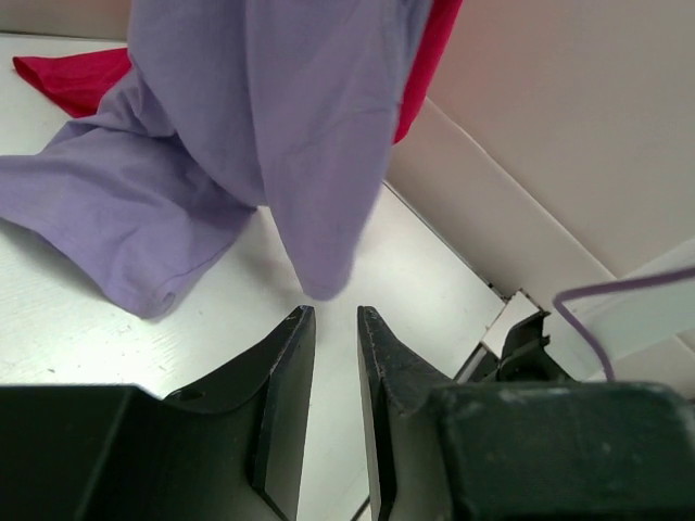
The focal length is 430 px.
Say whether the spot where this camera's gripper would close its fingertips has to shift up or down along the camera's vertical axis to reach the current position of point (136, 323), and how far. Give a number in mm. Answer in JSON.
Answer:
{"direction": "down", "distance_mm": 37}

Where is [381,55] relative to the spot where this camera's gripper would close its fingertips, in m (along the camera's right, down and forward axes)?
(0.026, -0.154, 0.126)

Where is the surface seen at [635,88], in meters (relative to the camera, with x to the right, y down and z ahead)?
(0.385, -0.240, 0.567)

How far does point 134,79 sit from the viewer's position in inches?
18.11

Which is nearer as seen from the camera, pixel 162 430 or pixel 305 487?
pixel 162 430

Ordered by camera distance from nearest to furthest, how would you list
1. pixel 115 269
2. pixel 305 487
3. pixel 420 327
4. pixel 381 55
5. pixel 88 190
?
1. pixel 381 55
2. pixel 305 487
3. pixel 115 269
4. pixel 88 190
5. pixel 420 327

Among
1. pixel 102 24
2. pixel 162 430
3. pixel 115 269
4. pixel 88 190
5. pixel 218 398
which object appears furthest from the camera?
pixel 102 24

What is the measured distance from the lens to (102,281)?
0.399 meters

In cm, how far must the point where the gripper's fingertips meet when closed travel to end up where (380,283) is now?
44.4

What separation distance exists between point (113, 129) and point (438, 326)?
0.477 m

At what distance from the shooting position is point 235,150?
0.449 meters

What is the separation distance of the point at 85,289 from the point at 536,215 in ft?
2.104

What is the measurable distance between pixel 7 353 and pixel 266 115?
28.5cm

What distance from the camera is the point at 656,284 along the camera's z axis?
35.4 cm

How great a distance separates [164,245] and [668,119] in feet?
2.146

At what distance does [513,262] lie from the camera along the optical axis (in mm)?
750

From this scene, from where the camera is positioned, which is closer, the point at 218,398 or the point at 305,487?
the point at 218,398

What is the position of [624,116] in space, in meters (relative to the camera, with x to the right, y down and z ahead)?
(0.381, -0.209, 0.584)

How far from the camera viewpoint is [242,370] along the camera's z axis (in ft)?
0.285

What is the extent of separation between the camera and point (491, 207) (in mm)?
736

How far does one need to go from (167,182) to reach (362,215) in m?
0.274

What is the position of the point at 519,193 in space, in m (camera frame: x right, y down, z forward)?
(0.280, -0.121, 0.701)

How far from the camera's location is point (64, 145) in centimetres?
45.7

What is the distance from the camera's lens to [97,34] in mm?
654

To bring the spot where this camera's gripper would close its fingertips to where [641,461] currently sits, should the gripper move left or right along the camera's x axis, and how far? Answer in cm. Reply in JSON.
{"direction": "right", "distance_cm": 2.7}

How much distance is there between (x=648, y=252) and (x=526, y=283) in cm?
19.0
